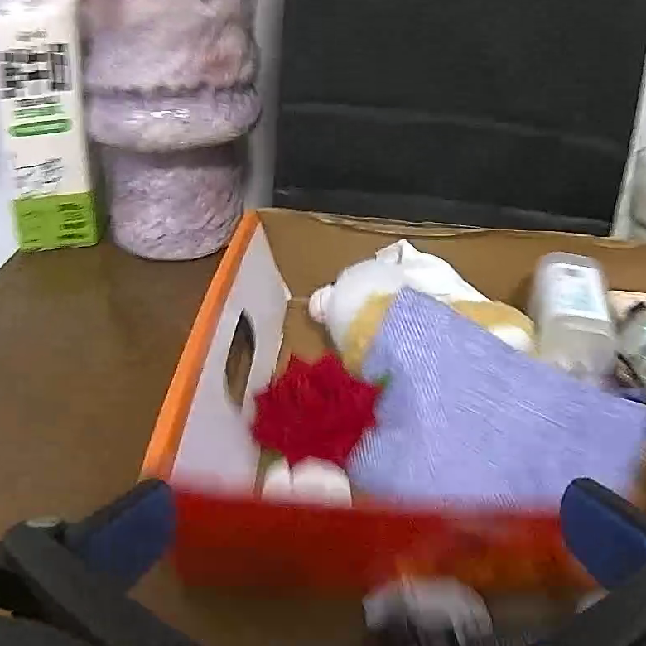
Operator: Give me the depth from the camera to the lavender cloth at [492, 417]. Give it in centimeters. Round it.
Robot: 27 centimeters
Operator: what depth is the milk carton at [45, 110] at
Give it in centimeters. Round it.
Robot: 40 centimeters
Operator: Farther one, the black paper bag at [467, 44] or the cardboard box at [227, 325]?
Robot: the black paper bag
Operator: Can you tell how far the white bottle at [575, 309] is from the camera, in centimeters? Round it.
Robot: 31 centimeters
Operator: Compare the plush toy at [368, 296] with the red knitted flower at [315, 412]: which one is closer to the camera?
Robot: the red knitted flower
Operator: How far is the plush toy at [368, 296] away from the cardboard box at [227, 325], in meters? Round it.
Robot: 0.08 meters
